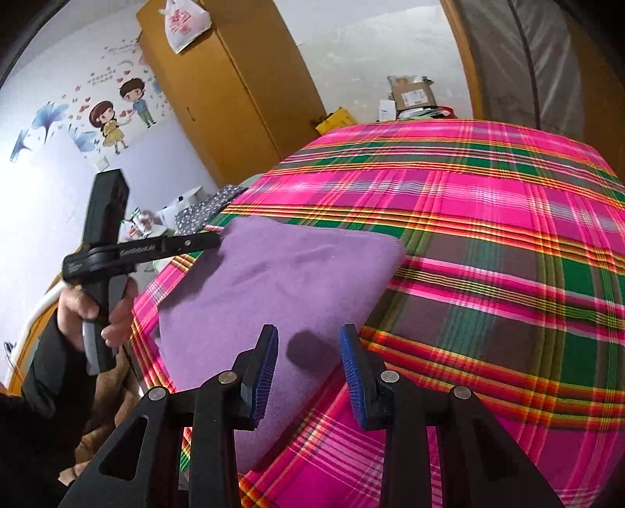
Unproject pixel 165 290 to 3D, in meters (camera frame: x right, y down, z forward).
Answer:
(-0.236, 0.036, 0.335)

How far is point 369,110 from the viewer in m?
1.23

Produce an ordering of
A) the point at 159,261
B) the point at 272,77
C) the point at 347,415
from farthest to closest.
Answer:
the point at 272,77 → the point at 159,261 → the point at 347,415

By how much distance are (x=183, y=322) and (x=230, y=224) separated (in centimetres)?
12.9

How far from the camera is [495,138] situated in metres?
0.30

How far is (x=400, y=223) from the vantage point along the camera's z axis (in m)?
0.24

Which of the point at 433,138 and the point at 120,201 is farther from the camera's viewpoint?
the point at 433,138

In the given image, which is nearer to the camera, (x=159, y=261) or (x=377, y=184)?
(x=377, y=184)

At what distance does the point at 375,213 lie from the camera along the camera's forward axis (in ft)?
0.87

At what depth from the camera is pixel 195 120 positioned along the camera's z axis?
1.09 metres

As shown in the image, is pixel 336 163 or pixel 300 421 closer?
pixel 300 421

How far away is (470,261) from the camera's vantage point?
17.0 centimetres

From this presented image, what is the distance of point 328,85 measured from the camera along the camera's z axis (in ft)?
4.02

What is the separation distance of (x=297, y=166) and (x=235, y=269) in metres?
0.34

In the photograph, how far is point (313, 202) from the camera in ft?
1.11

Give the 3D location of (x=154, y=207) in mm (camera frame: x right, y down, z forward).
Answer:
(-1119, -433, 1406)

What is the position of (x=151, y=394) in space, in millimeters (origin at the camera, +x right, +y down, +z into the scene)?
(-57, 45, 63)

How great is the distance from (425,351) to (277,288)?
0.12 metres

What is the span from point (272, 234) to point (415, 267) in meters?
0.14

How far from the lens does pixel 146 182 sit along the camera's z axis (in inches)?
51.82

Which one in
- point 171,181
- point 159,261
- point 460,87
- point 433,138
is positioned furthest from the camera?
point 171,181

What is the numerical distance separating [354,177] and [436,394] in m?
0.34

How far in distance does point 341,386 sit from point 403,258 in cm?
10.3
